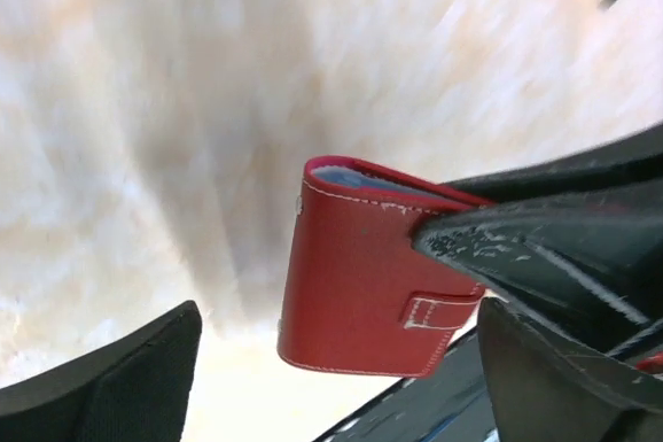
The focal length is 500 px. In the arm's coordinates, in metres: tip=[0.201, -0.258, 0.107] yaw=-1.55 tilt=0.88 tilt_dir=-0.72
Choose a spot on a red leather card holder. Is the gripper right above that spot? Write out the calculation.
Red leather card holder: pixel (379, 303)
Spot straight below the gripper: (193, 240)
Error right in the image ≈ 0.041 m
Error up in the image ≈ -0.017 m
Image right, in the arm's axes = (cos(yaw), sin(yaw)) = (cos(-1.55), sin(-1.55)) = (0.021, -1.000)
Image up, in the arm's axes = (-sin(yaw), cos(yaw)) = (1.000, 0.021)
Move = error right × image right + error up × image up = 0.041 × (0.021, -1.000) + (-0.017) × (1.000, 0.021) = (-0.016, -0.041) m
Target = tip + move = (0.201, -0.258) + (-0.016, -0.041) = (0.185, -0.299) m
Distance to move = √((-0.016)² + (-0.041)²) = 0.044 m
Lined up (within 0.02 m)? 0.044 ≥ 0.02, so no
